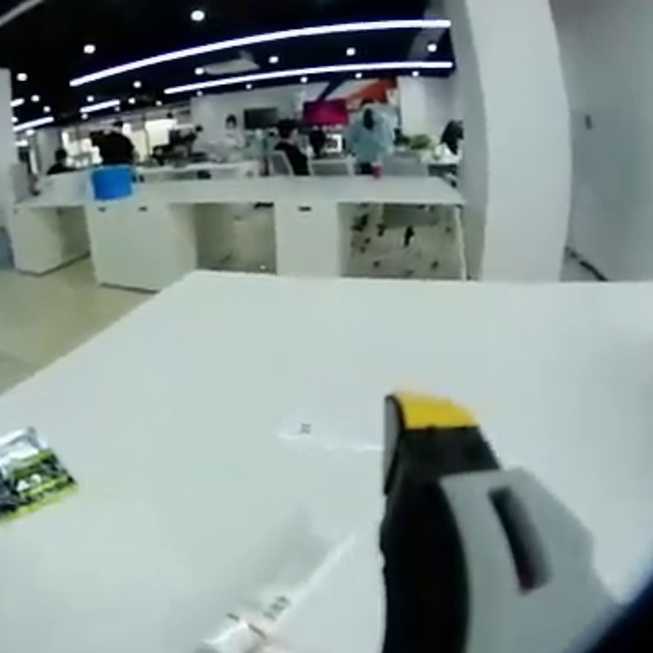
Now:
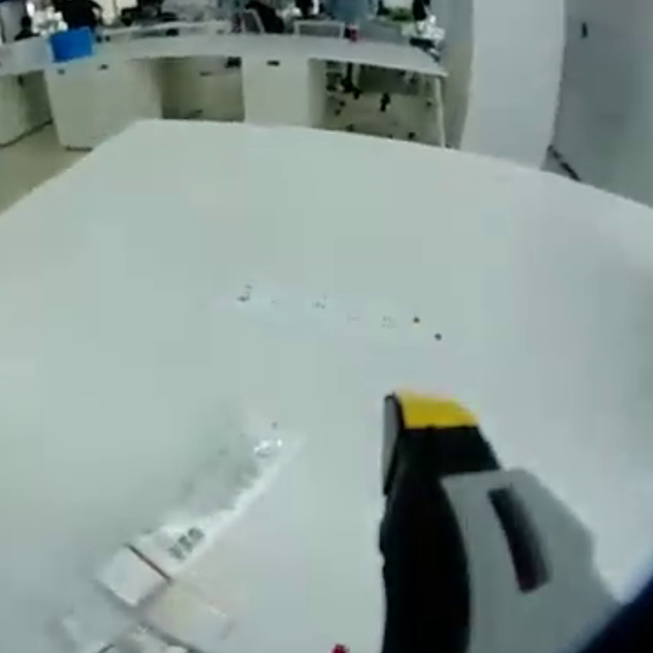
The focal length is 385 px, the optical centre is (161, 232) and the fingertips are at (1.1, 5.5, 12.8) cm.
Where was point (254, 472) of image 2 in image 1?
[323, 555]
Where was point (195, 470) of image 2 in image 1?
[275, 557]
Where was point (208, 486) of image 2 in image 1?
[289, 566]
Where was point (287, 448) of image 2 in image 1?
[347, 536]
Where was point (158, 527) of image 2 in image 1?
[252, 598]
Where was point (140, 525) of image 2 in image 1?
[232, 601]
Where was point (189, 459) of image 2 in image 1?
[260, 556]
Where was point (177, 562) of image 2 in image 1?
[269, 622]
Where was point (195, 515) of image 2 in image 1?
[282, 587]
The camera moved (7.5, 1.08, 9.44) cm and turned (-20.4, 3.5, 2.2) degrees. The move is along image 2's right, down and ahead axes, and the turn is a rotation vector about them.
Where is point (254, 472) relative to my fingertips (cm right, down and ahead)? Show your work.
In image 1: (323, 555)
Lens distortion: too large to triangulate
Depth ~ 25.3 cm
Right of the camera ~ 7.3 cm
Down from the camera ~ 18.8 cm
From the fingertips = (right, down, depth) - fingertips = (7.3, 18.8, 25.3) - (1.1, 5.5, 12.8) = (6.2, 13.3, 12.5) cm
Between the fingers? no
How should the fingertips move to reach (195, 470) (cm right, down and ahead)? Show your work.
In image 1: (275, 557)
Lens distortion: too large to triangulate
Depth ~ 26.3 cm
Right of the camera ~ 2.7 cm
Down from the camera ~ 18.9 cm
From the fingertips = (right, down, depth) - fingertips = (2.7, 18.9, 26.3) - (1.1, 5.5, 12.8) = (1.6, 13.4, 13.5) cm
Between the fingers? no
